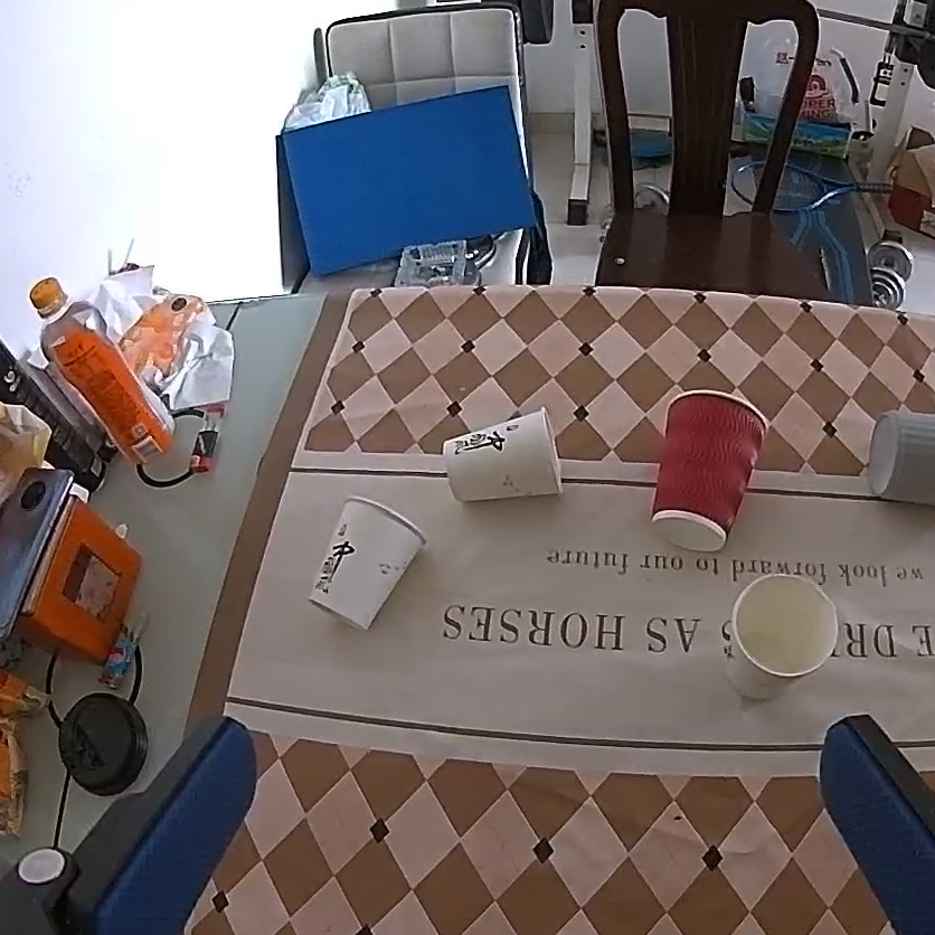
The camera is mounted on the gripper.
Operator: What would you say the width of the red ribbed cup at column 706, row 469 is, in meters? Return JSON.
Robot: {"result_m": 0.074}
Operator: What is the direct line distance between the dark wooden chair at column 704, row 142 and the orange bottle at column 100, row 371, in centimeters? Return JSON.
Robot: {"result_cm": 116.6}
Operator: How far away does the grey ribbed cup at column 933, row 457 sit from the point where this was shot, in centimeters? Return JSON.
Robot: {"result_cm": 51.8}
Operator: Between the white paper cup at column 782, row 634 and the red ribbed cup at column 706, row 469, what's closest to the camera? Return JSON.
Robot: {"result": "white paper cup"}
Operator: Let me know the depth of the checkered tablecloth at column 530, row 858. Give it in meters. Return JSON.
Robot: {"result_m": 0.454}
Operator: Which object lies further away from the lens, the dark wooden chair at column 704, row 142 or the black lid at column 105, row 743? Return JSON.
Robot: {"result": "dark wooden chair"}
